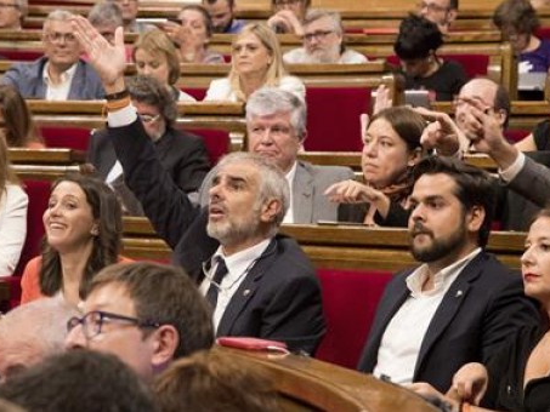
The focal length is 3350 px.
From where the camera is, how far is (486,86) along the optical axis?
19.8 feet

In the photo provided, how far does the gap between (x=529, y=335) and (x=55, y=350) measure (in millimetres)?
784

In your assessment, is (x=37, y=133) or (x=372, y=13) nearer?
(x=37, y=133)

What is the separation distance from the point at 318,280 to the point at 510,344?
534 mm

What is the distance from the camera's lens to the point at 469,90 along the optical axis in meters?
6.00

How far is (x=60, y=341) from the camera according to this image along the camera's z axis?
3216 millimetres

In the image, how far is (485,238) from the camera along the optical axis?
4.20 meters

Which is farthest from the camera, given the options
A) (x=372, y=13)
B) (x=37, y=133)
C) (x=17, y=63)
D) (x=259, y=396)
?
(x=372, y=13)

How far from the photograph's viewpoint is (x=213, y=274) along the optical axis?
175 inches

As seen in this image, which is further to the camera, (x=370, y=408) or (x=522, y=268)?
(x=522, y=268)

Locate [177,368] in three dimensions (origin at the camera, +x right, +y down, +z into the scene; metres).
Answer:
(-0.07, 0.12, 2.40)

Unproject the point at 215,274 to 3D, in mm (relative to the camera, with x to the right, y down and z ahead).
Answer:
(-79, 91, 4430)

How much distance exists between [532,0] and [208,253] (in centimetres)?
489

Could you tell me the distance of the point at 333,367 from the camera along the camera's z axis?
10.5ft

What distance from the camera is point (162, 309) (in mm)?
2961

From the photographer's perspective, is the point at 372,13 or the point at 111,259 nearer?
the point at 111,259

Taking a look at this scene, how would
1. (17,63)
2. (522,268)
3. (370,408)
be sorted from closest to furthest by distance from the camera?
(370,408), (522,268), (17,63)

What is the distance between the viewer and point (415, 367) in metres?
4.02

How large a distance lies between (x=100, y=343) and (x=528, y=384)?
866mm

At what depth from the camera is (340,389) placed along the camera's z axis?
9.68ft

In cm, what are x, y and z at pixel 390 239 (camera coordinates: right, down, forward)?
(15, 4, 443)

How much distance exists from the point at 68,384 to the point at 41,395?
0.06 ft

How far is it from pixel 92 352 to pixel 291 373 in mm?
1194
